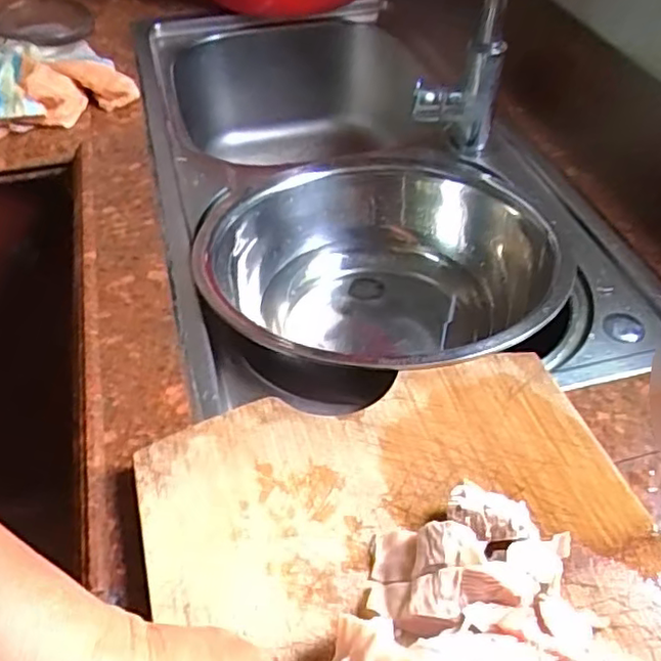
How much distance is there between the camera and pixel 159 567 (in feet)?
1.251

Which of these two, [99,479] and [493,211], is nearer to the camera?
[99,479]

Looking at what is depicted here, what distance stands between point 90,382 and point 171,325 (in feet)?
0.264

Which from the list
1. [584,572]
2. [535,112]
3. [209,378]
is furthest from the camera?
[535,112]

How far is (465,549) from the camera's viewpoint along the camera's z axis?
35.4 cm

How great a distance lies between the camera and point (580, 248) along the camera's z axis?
0.602 metres

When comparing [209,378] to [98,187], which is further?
[98,187]

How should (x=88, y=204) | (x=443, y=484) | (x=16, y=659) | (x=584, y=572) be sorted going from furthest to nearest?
(x=88, y=204), (x=443, y=484), (x=584, y=572), (x=16, y=659)

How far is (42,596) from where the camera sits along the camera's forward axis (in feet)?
0.764

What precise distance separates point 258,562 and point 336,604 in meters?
0.052

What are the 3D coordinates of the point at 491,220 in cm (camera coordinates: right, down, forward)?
(16.6, -11.4, 67.6)

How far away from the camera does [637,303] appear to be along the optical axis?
22.00 inches

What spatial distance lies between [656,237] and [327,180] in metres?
0.334

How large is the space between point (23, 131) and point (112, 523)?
0.514 m

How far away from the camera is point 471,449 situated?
43.2cm

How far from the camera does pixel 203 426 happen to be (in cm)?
44.7

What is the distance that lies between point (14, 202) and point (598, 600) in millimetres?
750

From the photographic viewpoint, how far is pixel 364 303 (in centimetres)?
69.1

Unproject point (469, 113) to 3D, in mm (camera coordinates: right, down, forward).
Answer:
(147, -231, 695)

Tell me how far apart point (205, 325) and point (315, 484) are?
190 mm

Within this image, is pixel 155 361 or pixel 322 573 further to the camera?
pixel 155 361

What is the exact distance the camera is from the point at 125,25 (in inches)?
38.27

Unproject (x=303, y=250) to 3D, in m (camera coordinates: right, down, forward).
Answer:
(-0.030, -0.089, 0.727)
